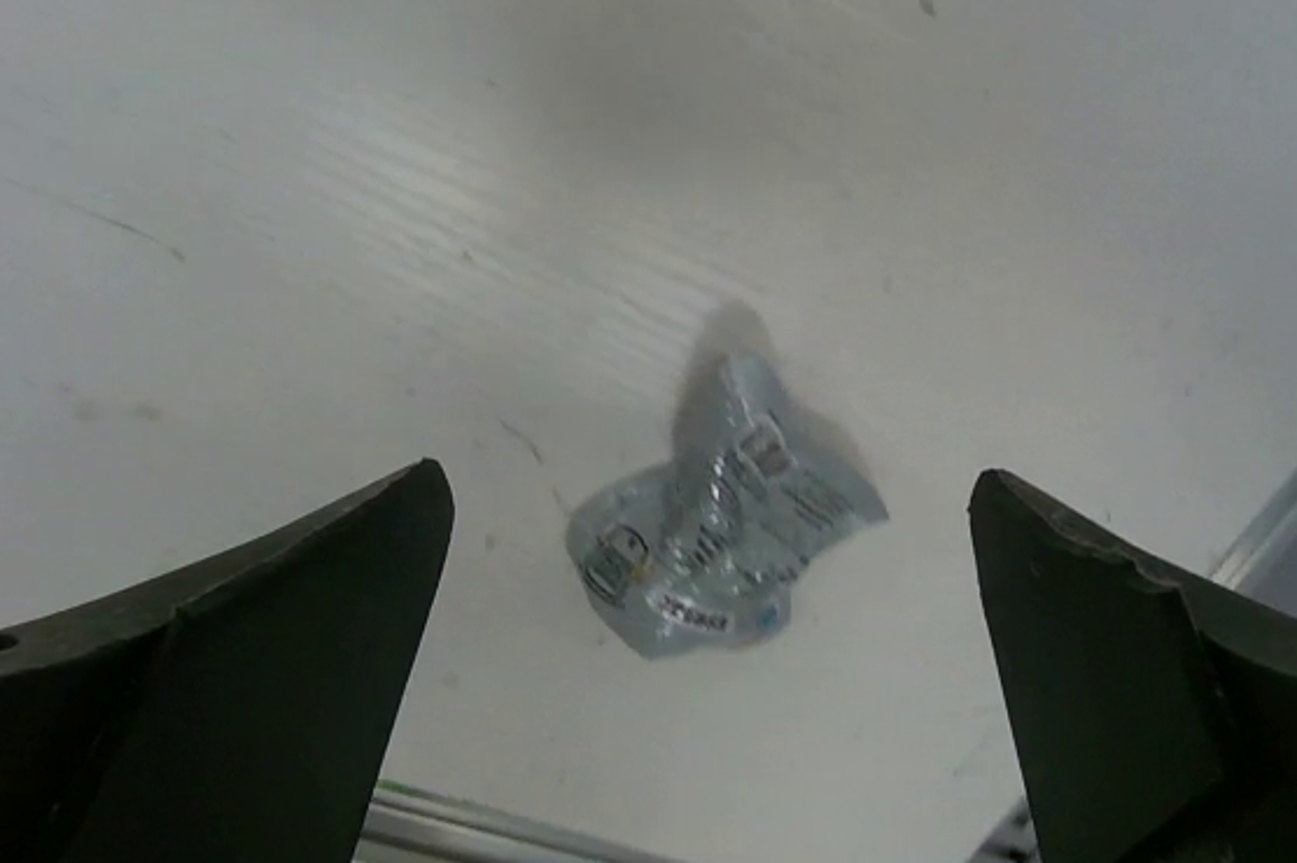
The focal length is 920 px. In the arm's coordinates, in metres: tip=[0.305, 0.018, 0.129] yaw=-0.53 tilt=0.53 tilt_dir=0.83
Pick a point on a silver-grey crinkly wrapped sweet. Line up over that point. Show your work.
Silver-grey crinkly wrapped sweet: at (712, 544)
Going straight down, the gripper lands at: (677, 295)
Gap right in the picture ≈ 0.008 m
Gap up in the picture ≈ -0.067 m
Picture right, in the arm's axes = (cos(yaw), sin(yaw)) = (cos(-0.53), sin(-0.53)) = (0.863, -0.506)
Picture up, in the arm's axes = (-sin(yaw), cos(yaw)) = (0.506, 0.863)
Move = gap right × picture right + gap up × picture up = 0.008 × (0.863, -0.506) + (-0.067) × (0.506, 0.863) = (-0.027, -0.062) m
New position = tip + move = (0.305, 0.018) + (-0.027, -0.062) = (0.278, -0.044) m
Length of the move = √((-0.027)² + (-0.062)²) = 0.068 m
Lined up to begin with (within 0.02 m)? 0.068 ≥ 0.02, so no
